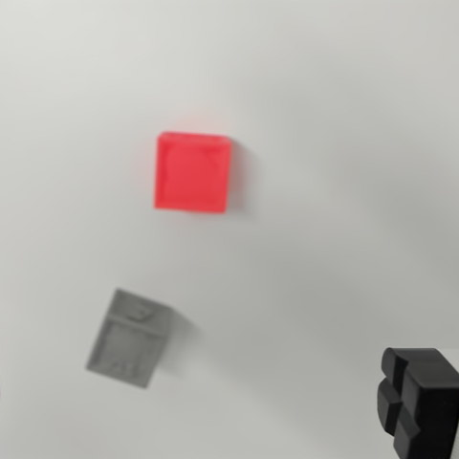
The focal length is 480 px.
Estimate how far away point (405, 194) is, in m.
0.415
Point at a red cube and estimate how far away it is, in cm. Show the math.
Pixel: (192, 160)
Opposite edges: (157, 170), (227, 174)
Size in the image = √((227 - 157)² + (174 - 170)²) = 70 px
Actual size ≈ 5.2 cm
Depth = focal length · actual size / size in the image = 480 · 5.2 / 70 = 35.7 cm
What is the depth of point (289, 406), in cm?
47.1
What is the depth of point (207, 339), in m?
0.452
